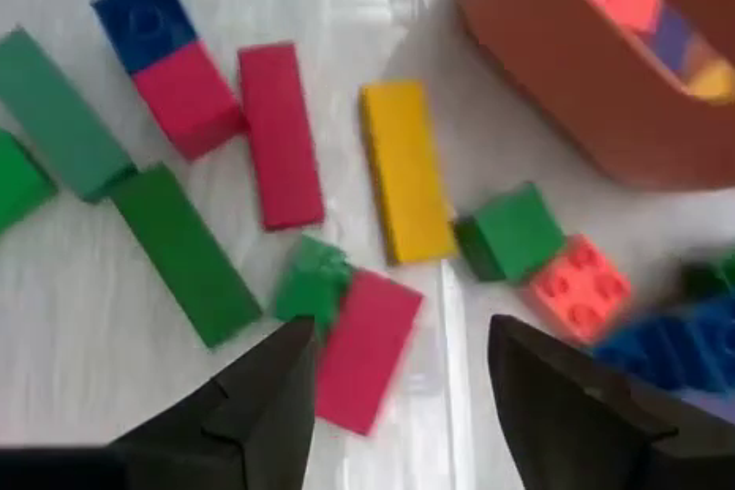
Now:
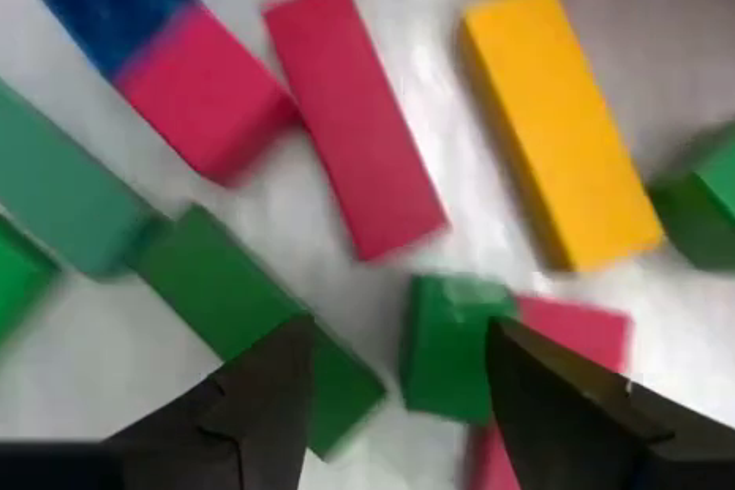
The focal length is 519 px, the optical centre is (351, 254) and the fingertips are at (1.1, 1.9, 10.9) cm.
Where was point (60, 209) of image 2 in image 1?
[69, 147]
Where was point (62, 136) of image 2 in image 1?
[81, 99]
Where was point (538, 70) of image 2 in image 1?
[400, 134]
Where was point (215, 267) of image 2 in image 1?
[168, 209]
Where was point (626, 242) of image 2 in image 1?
[428, 249]
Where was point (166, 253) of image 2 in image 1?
[136, 194]
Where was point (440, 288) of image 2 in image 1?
[312, 254]
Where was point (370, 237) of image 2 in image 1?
[274, 213]
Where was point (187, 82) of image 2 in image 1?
[178, 87]
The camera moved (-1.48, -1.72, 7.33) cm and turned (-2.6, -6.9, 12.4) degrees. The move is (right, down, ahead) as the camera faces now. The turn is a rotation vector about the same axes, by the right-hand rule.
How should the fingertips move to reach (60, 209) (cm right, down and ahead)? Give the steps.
Same point in image 1: (69, 147)
Lens distortion: small
Corrected for the turn = (69, 147) rotated by (2.6, 6.9, -12.4) degrees = (126, 183)
Shift in x = 126 - 60 = 66 px
Pixels from centre = 126 - 351 = -225 px
Depth = (focal length * move right - pixels from centre * move ahead) / shift = (519 * (-1.48) - (-225) * 7.33) / 66 = (-768.12 - (-1649.25)) / 66 = 881.13 / 66 = 13.4 cm
Right of the camera = (x - centre x) * depth / focal length = (60 - 351) * 13.4 / 519 = -7.5 cm
Down from the camera = (y - centre y) * depth / focal length = (209 - 254) * 13.4 / 519 = -1.2 cm
From the fingertips = (right, down, depth) - fingertips = (-7.5, -1.2, 13.4) - (1.1, 1.9, 10.9) = (-8.6, -3.1, 2.5) cm
Between the fingers? no
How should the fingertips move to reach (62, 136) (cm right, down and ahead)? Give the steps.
Same point in image 1: (81, 99)
Lens distortion: small
Corrected for the turn = (81, 99) rotated by (2.6, 6.9, -12.4) degrees = (125, 135)
Shift in x = 125 - 62 = 63 px
Pixels from centre = 125 - 351 = -226 px
Depth = (focal length * move right - pixels from centre * move ahead) / shift = (519 * (-1.48) - (-226) * 7.33) / 63 = (-768.12 - (-1656.58)) / 63 = 888.46 / 63 = 14.1 cm
Right of the camera = (x - centre x) * depth / focal length = (62 - 351) * 14.1 / 519 = -7.9 cm
Down from the camera = (y - centre y) * depth / focal length = (136 - 254) * 14.1 / 519 = -3.2 cm
From the fingertips = (right, down, depth) - fingertips = (-7.9, -3.2, 14.1) - (1.1, 1.9, 10.9) = (-9.0, -5.1, 3.2) cm
Between the fingers? no
